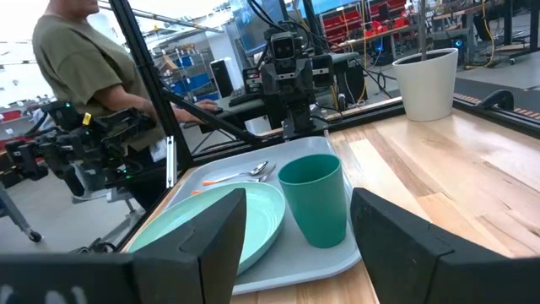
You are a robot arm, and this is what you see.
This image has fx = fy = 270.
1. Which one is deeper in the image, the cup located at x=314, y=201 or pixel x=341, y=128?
pixel x=341, y=128
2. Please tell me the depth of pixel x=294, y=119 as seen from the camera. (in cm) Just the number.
72.6
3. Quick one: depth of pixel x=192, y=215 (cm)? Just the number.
48.5
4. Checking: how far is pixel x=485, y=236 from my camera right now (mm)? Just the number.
280
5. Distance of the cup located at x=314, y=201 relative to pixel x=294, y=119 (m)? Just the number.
0.442
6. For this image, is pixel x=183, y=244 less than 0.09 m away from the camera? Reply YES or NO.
YES
